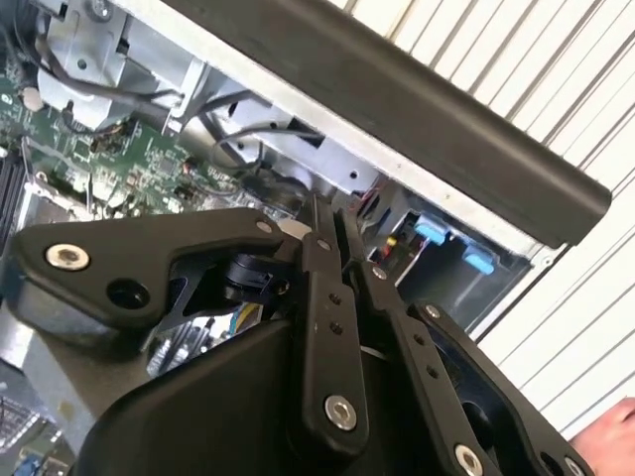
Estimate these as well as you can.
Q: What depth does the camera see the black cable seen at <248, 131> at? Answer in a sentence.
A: I'd say 0.252 metres.
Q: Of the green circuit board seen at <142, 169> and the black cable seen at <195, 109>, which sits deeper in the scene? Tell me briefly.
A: Farther: the green circuit board
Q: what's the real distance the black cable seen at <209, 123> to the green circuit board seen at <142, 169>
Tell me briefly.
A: Best guess: 0.076 metres.
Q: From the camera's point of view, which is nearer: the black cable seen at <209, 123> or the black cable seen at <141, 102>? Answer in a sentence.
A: Pretty sure it's the black cable seen at <141, 102>.
